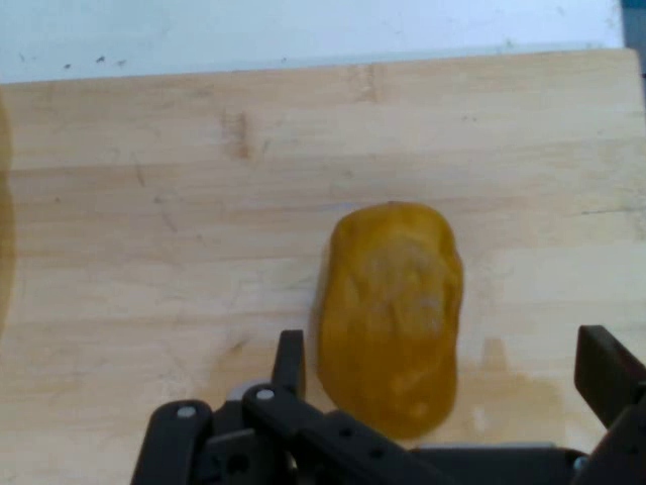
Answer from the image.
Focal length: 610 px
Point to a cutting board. 152,253
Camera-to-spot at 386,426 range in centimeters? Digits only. 23.1
